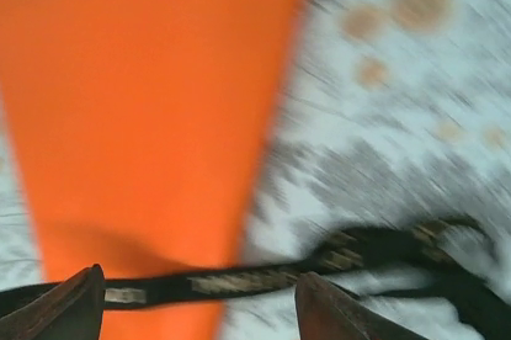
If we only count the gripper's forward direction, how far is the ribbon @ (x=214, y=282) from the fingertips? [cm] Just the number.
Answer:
11.3
